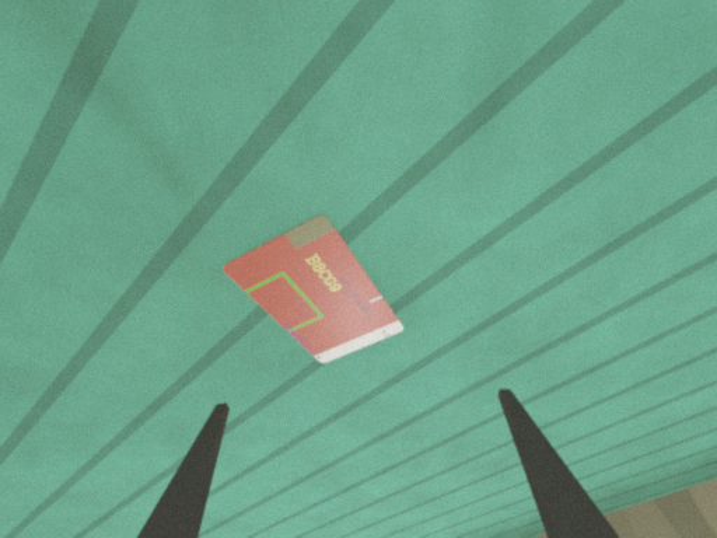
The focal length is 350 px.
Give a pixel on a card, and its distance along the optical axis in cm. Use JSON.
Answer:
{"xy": [315, 290], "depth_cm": 17.0}

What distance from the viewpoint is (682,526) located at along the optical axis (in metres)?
0.42

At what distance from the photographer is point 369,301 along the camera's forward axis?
0.584 ft

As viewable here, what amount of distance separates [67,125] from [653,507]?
0.67 meters

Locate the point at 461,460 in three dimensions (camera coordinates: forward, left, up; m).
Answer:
(0.315, -0.093, -0.172)

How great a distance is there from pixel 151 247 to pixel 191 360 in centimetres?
7.7

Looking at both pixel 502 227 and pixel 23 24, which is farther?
pixel 502 227

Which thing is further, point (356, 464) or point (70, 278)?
point (356, 464)

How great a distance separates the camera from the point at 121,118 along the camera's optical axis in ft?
0.38

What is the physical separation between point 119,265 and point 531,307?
0.672 feet

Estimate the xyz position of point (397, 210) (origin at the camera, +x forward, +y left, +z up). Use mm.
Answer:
(147, -16, 24)

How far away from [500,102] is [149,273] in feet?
0.52

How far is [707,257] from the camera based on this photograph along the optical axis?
18.1 cm

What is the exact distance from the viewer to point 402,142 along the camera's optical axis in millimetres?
129

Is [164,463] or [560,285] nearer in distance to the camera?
[560,285]

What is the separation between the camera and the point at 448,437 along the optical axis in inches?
11.21

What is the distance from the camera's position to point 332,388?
0.740 feet

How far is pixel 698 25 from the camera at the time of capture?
0.374 ft
